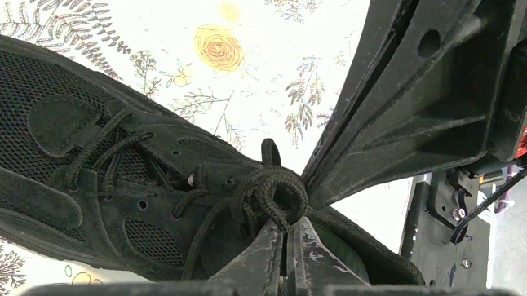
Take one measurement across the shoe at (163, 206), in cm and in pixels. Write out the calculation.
Actual size: about 8.0 cm
Edges: (137, 273), (196, 126)
Size in the image = sqrt((196 - 137)^2 + (273 - 126)^2) = 158 px
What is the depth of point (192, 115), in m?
0.26
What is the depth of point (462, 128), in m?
0.15
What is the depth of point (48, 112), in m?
0.15
